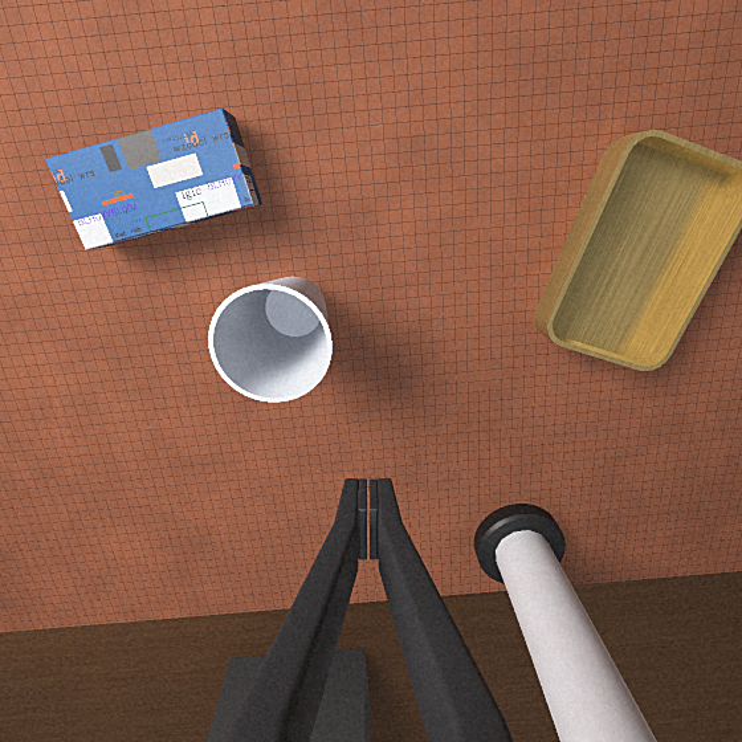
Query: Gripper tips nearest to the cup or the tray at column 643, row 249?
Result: cup
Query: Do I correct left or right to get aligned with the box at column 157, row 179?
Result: left
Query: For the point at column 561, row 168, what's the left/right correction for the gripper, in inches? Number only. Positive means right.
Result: 6.0
